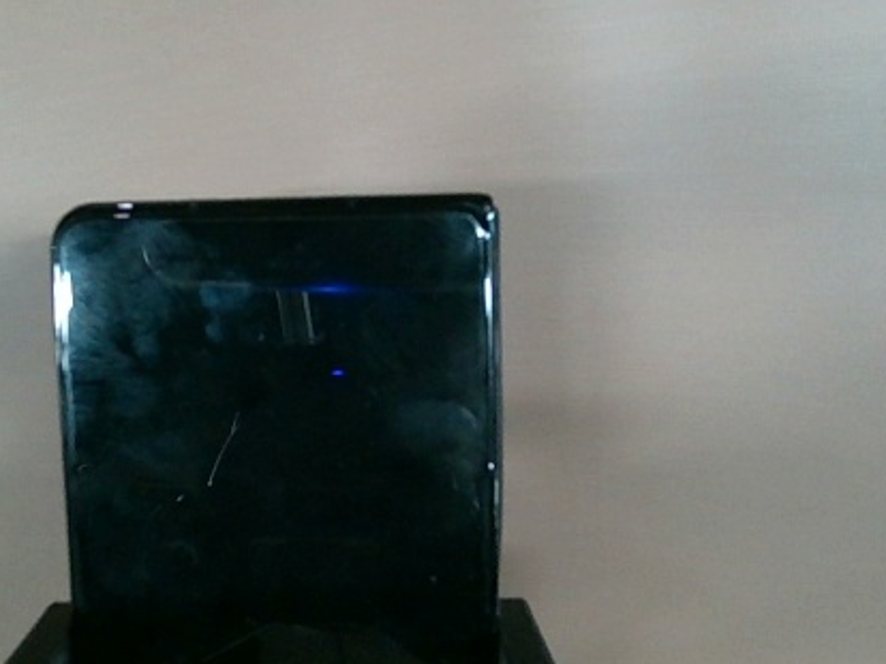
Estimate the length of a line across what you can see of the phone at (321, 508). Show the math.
Actual size ~ 7.0 cm
Edges: (69, 513), (499, 506)
Size in pixels = sqrt((499 - 69)**2 + (513 - 506)**2) = 430 px
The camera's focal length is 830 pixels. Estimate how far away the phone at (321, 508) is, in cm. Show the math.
Distance = focal length * actual size / size in pixels = 830 * 7.0 / 430 = 13.5 cm
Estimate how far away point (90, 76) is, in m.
0.16
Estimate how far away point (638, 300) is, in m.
0.17
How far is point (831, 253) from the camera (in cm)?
17.4
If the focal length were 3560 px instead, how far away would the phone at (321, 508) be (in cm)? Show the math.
Distance = focal length * actual size / size in pixels = 3560 * 7.0 / 430 = 58.0 cm
